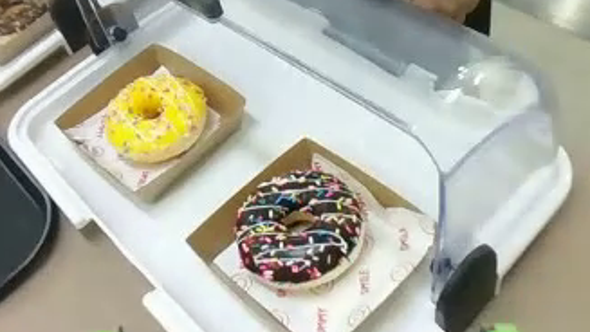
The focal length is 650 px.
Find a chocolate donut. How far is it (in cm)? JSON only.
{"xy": [300, 226], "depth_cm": 46.0}
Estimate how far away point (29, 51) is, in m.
0.72
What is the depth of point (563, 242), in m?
0.45
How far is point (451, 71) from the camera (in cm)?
36.2
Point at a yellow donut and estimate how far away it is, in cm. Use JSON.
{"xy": [156, 118], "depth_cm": 57.8}
